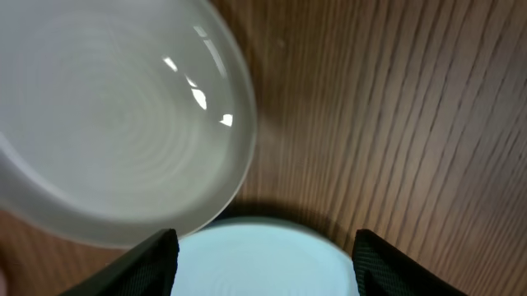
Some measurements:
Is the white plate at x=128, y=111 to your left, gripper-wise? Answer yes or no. yes
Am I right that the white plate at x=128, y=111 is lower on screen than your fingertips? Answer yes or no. no
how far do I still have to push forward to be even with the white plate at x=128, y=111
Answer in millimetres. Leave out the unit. 86
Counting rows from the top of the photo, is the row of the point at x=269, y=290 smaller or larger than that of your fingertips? larger
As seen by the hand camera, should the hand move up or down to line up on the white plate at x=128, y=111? up
